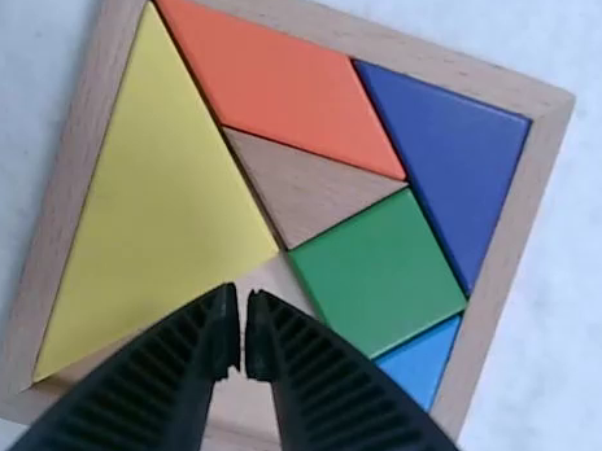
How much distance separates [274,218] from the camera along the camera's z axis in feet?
0.498

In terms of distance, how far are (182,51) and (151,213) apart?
0.042 m

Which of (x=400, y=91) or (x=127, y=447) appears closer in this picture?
(x=127, y=447)

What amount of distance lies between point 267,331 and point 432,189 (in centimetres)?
6.6

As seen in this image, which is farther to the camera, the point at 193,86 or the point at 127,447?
the point at 193,86

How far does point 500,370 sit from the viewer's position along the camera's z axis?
16.4 centimetres

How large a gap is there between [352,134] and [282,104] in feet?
0.065

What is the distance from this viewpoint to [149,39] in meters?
0.149

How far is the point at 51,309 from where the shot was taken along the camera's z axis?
14.9cm

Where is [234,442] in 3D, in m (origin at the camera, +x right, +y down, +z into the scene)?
(-0.018, 0.058, 0.156)

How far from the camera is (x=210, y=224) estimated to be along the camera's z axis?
152 millimetres

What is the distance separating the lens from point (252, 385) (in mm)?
156

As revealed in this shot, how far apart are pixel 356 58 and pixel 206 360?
0.088m

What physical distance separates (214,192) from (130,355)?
0.058 meters

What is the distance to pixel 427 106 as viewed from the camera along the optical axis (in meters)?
0.156

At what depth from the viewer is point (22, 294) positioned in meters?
0.149

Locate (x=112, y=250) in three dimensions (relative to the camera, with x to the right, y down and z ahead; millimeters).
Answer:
(-49, 7, 151)

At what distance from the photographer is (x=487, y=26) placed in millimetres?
162

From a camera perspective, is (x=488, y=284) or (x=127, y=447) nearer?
(x=127, y=447)

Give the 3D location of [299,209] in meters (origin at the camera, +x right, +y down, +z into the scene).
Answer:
(-0.001, -0.004, 0.152)

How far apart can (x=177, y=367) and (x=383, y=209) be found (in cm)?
7.3
